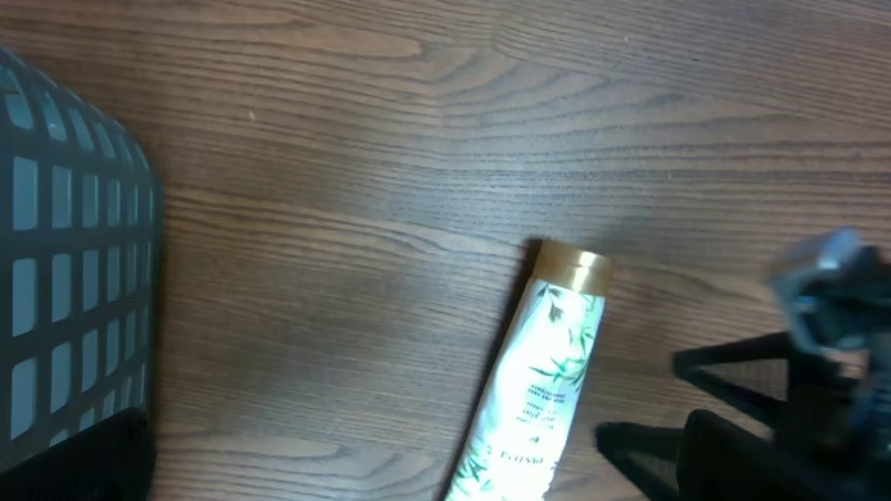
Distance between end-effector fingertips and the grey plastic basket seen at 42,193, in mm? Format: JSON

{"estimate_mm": 167}

